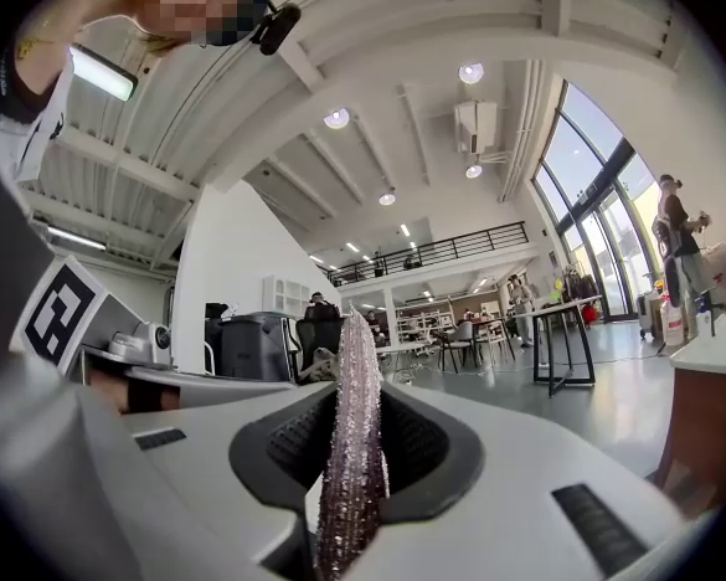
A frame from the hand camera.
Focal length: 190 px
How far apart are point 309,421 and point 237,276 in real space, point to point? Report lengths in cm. Estimated: 299.2 centimeters.
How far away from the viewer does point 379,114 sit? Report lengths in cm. 371.5 centimeters.
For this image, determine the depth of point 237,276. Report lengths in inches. 96.0 inches, roughly.
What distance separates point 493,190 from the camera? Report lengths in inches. Close to 212.6 inches.
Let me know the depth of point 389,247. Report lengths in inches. About 279.2 inches from the camera.
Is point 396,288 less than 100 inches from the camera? No.
